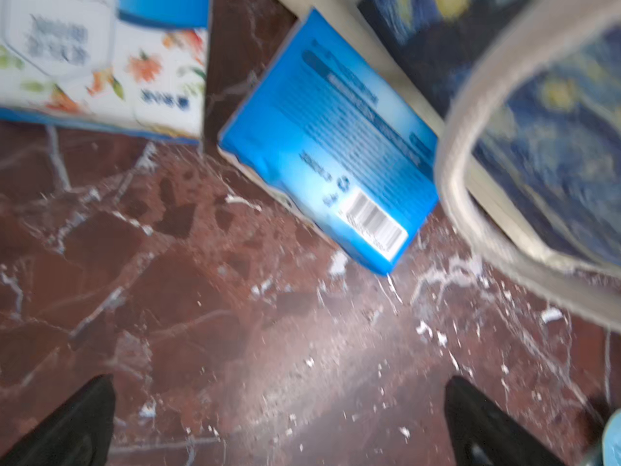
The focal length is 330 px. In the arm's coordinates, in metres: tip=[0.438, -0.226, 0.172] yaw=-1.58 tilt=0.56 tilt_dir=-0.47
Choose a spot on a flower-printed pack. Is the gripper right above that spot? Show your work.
Flower-printed pack: pixel (50, 36)
Where the gripper would land: (228, 287)
Offset right in the picture ≈ -0.088 m
Offset up in the picture ≈ 0.127 m
Picture right, in the arm's axes = (cos(yaw), sin(yaw)) = (cos(-1.58), sin(-1.58)) = (-0.009, -1.000)
Picture up, in the arm's axes = (-sin(yaw), cos(yaw)) = (1.000, -0.009)
Move = offset right · picture right + offset up · picture up = -0.088 · (-0.009, -1.000) + 0.127 · (1.000, -0.009) = (0.128, 0.087) m
Goal = tip + move = (0.438, -0.226) + (0.128, 0.087) = (0.566, -0.139) m
Distance to move = √(0.128² + 0.087²) = 0.155 m
Lined up (within 0.02 m)? 0.155 ≥ 0.02, so no
